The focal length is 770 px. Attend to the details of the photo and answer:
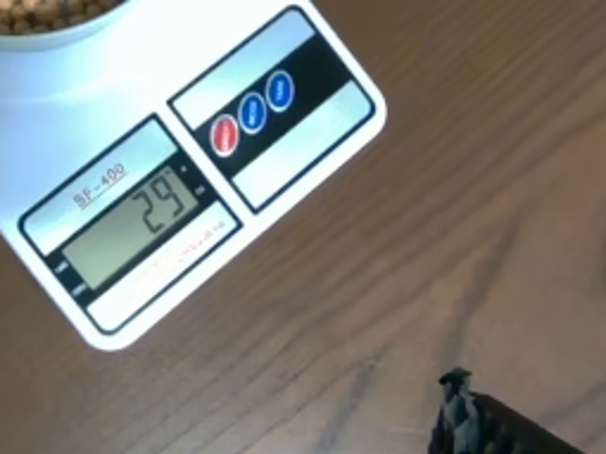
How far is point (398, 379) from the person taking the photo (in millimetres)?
325

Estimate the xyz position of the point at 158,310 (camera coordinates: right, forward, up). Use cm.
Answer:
(-5.4, 28.7, -3.1)

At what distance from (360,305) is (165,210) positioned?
0.089 meters

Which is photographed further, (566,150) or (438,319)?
(566,150)

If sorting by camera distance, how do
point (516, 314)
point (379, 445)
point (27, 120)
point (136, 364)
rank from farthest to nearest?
point (516, 314)
point (379, 445)
point (136, 364)
point (27, 120)

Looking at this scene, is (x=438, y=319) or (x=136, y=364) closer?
(x=136, y=364)

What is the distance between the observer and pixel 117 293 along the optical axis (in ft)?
0.925

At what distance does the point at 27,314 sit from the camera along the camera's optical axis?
28.6cm

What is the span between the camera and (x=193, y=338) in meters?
0.304

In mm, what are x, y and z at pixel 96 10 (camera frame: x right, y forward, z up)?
(-73, 263, 77)

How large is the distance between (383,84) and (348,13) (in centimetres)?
3.5

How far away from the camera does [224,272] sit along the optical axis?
31.0cm

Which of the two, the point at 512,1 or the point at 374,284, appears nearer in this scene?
the point at 374,284

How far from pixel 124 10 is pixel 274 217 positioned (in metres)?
0.109

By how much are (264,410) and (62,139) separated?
13.0 centimetres

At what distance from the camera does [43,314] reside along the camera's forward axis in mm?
288

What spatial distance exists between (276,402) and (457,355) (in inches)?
2.98

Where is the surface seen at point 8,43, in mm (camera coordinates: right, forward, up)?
(-92, 227, 57)

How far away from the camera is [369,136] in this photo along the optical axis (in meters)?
0.322

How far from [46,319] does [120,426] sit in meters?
0.049

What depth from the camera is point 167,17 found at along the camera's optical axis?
292 mm

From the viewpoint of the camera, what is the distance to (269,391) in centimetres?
31.0

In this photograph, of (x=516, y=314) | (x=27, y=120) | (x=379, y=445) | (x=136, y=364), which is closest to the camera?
(x=27, y=120)
